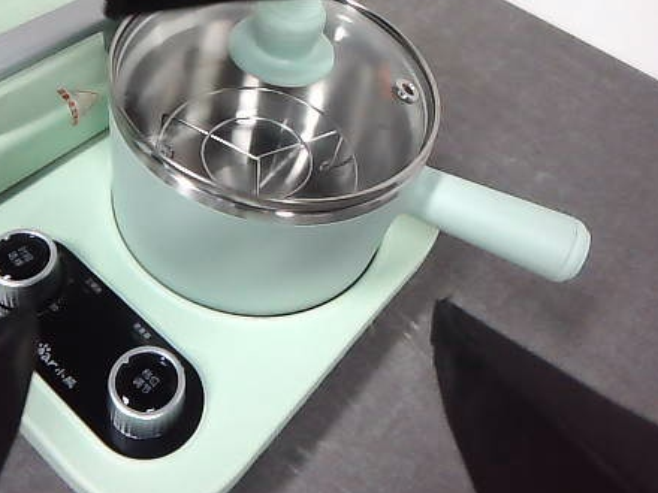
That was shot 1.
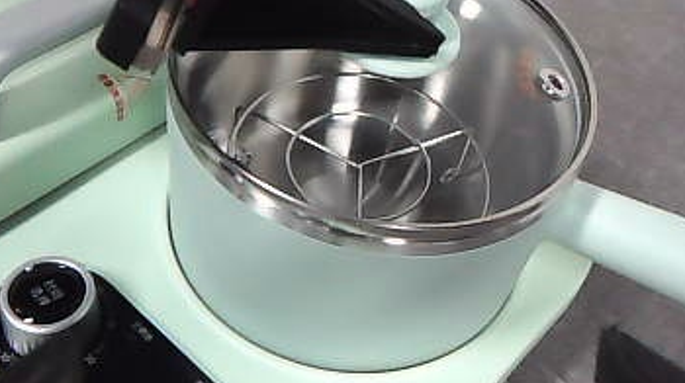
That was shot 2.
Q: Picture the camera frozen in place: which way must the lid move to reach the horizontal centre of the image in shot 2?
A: Left.
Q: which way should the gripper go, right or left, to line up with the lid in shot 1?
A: Left.
